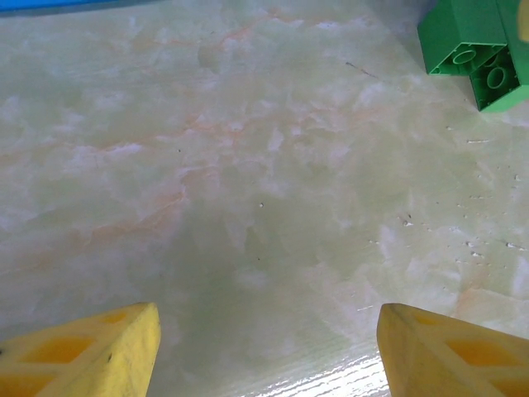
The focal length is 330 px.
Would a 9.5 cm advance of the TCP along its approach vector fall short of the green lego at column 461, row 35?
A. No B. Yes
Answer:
B. Yes
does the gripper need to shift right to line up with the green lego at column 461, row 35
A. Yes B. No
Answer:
A. Yes
